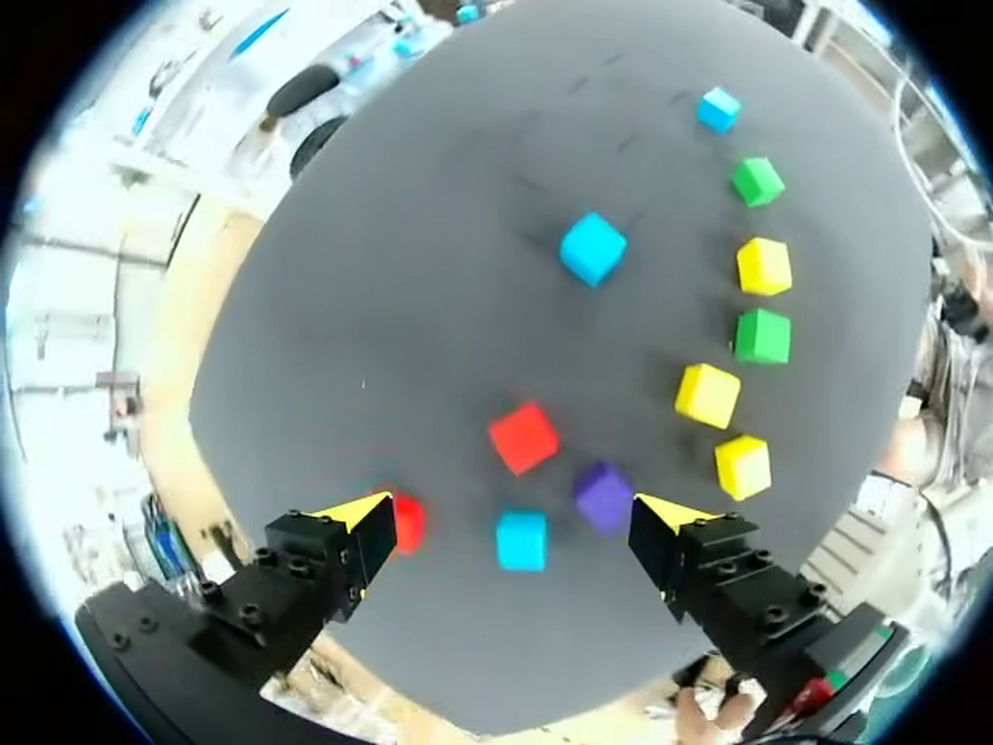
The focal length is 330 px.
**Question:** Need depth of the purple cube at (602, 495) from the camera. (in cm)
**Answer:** 18.3cm, roughly.

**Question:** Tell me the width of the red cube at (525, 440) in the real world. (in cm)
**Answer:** I'd put it at 3.7cm.

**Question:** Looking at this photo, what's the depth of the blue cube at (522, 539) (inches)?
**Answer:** Roughly 7.0in.

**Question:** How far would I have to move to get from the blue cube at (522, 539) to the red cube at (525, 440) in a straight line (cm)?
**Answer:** It comes to 6.1cm.

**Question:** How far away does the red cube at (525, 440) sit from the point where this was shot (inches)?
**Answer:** That's 7.6in.

